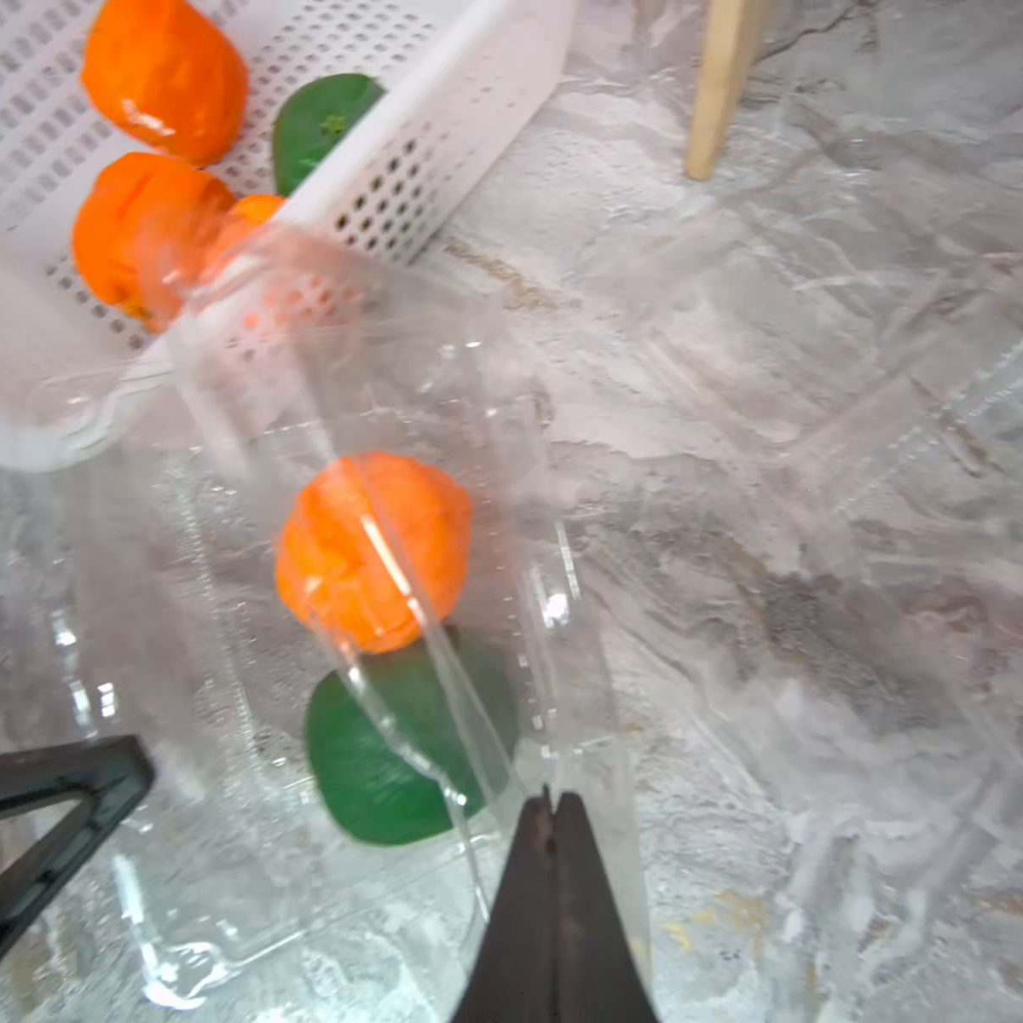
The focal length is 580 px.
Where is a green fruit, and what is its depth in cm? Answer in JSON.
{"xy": [331, 101], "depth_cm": 26.5}
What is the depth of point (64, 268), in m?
0.312
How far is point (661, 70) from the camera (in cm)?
33.7
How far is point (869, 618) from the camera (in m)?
0.243
